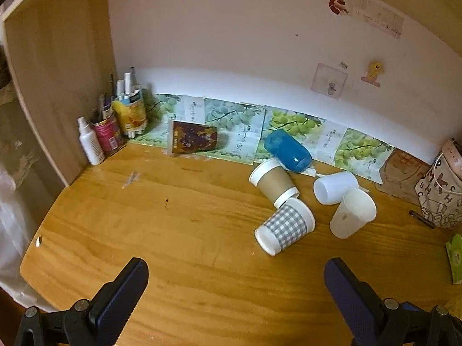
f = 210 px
[request] What's the camera's distance to the wooden desk near <172, 244>?
(a) 353 millimeters
(b) 208 millimeters
[reply] (a) 353 millimeters
[request] What would the dark patterned cup near <194, 137> measure tip to tip?
(a) 247 millimeters
(b) 113 millimeters
[reply] (b) 113 millimeters
[request] The brown paper cup near <273, 182> or the dark patterned cup near <194, 137>, farther from camera?
(a) the brown paper cup
(b) the dark patterned cup
[reply] (b) the dark patterned cup
